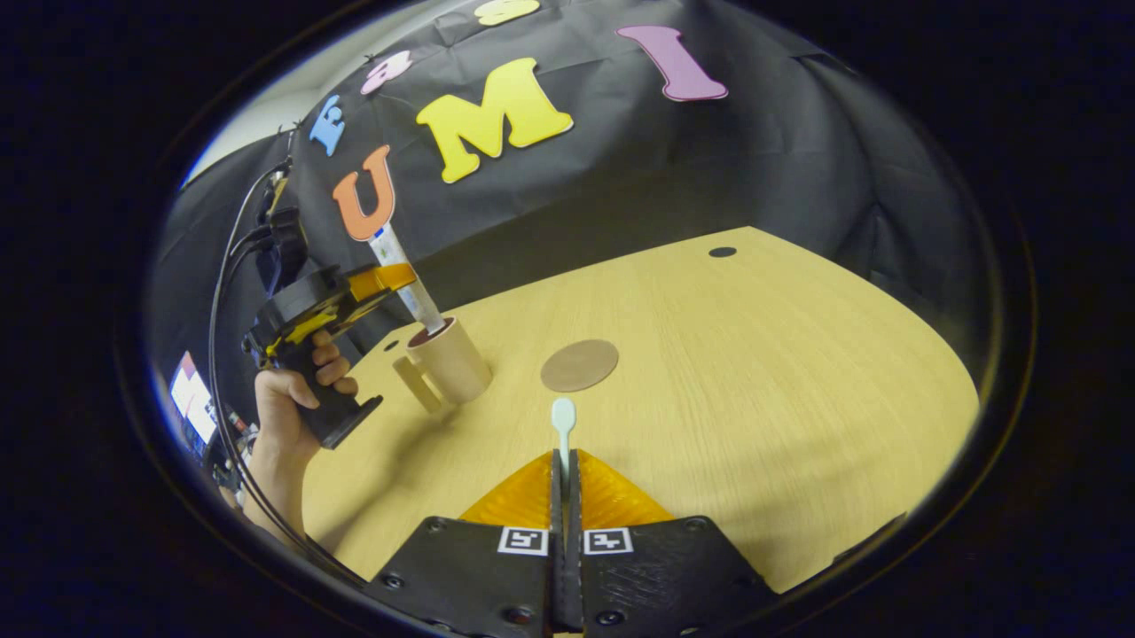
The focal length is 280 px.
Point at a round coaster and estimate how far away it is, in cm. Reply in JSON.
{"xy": [581, 364], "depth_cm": 29.2}
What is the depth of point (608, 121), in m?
0.419
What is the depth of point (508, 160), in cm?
51.2
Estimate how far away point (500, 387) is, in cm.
30.6
